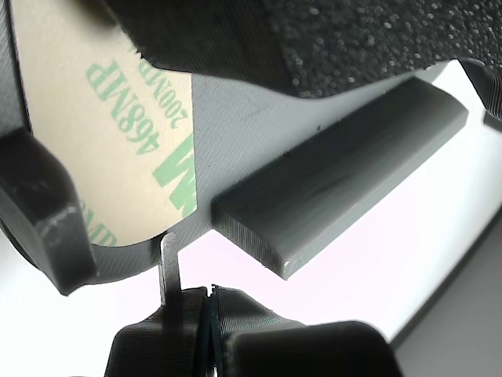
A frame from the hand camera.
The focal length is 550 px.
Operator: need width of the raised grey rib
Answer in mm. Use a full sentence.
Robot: A grasp on the raised grey rib requires a jaw opening of about 23mm.
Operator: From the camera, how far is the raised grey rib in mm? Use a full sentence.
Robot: The distance between the lens and the raised grey rib is 123mm.
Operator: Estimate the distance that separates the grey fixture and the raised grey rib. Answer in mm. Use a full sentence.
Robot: The estimated distance from the raised grey rib to the grey fixture is 29mm.
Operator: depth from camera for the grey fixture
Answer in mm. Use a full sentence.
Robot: The grey fixture sits 107mm from the camera.
